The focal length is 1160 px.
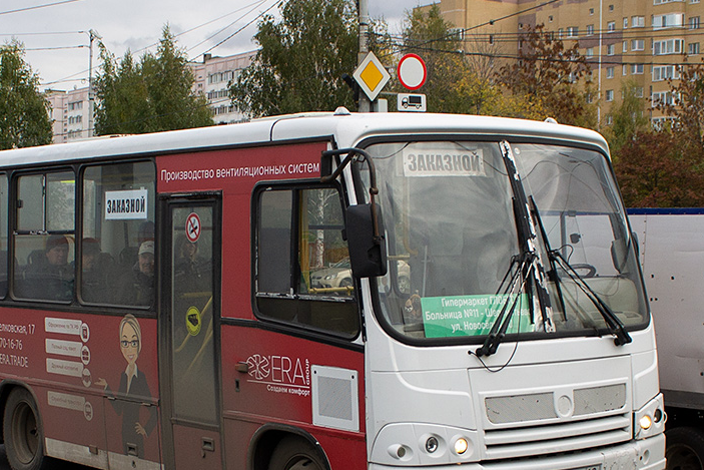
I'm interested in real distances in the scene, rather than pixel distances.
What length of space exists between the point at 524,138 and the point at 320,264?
1557 mm

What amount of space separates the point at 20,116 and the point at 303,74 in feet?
60.3

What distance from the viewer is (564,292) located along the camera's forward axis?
23.6 feet

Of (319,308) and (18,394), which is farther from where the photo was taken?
(18,394)

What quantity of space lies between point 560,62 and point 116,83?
26.2 metres

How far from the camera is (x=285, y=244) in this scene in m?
7.31

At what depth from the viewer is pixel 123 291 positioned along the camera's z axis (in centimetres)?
874

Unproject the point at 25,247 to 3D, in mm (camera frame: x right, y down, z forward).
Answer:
(-2839, 104, 10070)

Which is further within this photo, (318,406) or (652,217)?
(652,217)

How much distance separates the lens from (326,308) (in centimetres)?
699

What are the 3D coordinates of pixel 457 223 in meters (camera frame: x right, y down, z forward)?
(0.63, -0.06, 6.94)

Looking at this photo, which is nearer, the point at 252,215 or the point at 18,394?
the point at 252,215

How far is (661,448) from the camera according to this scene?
7544 mm

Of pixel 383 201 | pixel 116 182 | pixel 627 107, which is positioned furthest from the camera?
pixel 627 107

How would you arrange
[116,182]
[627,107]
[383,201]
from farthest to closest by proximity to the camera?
[627,107], [116,182], [383,201]

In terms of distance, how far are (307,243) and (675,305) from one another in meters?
3.29

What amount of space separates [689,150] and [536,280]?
36860mm

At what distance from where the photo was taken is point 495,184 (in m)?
7.19

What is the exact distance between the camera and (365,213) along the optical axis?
6458 mm

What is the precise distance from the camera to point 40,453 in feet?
32.6

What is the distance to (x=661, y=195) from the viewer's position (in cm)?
3771

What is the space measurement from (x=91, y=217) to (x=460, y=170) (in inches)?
136

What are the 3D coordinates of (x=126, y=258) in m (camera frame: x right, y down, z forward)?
(-1.70, 0.17, 8.76)
